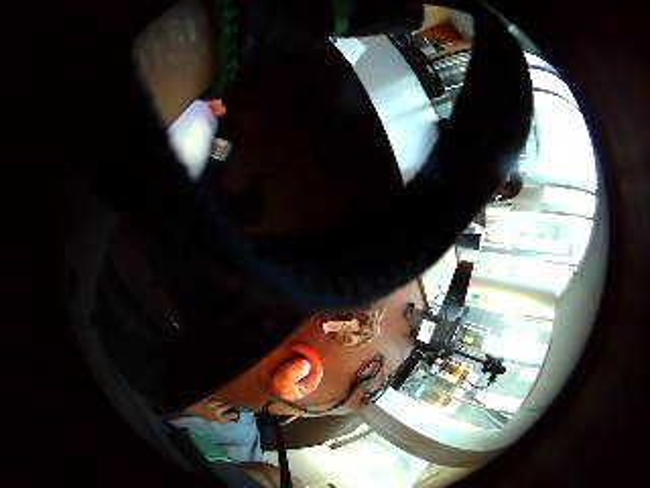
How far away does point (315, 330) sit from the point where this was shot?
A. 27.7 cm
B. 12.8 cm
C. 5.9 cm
A
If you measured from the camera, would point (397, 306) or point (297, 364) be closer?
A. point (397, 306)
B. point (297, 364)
B
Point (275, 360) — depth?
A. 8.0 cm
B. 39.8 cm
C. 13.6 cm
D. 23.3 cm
D
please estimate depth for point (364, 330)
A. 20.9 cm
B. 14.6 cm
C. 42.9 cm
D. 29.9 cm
A
